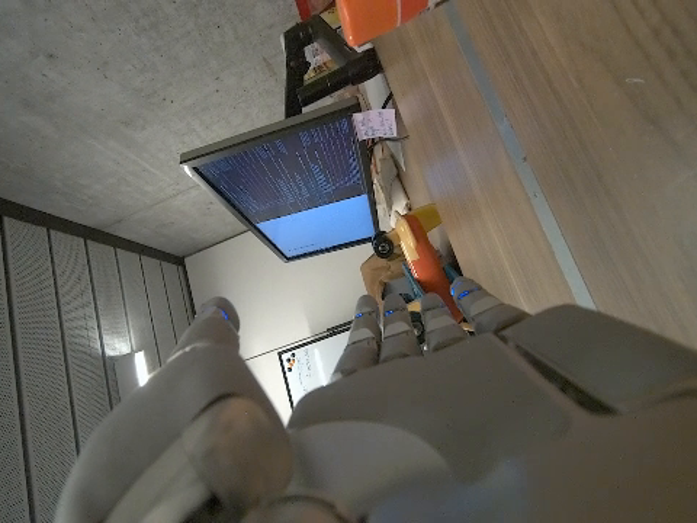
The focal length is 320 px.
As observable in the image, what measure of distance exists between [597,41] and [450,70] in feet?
0.582

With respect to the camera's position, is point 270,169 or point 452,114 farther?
point 270,169

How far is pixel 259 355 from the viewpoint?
219.7cm

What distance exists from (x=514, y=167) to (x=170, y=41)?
1203 millimetres

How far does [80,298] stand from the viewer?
1.482 m

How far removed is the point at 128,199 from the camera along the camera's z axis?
5.298 ft

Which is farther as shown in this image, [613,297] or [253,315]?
[253,315]

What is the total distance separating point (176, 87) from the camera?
1181 mm

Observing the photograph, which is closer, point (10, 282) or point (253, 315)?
point (10, 282)

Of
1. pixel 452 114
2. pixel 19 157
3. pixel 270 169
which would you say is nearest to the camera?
pixel 452 114

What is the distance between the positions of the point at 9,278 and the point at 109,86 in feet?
2.798

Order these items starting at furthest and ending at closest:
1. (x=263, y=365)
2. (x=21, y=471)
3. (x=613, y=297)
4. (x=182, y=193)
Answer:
(x=263, y=365)
(x=182, y=193)
(x=21, y=471)
(x=613, y=297)

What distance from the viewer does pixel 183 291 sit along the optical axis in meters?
2.316

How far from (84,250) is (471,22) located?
2027 mm

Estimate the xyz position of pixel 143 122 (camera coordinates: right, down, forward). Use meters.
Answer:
(-0.837, -0.515, 1.257)

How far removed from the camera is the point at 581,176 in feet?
0.654

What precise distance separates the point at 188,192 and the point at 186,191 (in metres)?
0.016

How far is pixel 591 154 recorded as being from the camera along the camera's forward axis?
187mm

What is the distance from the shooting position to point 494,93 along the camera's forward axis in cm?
26.1

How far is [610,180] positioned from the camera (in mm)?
180

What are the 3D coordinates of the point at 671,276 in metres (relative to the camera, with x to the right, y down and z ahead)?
(0.148, 0.007, 0.163)

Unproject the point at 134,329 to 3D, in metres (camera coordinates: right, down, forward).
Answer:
(-1.240, 0.359, 1.733)

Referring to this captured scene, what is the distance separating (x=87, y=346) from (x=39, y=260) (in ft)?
1.373
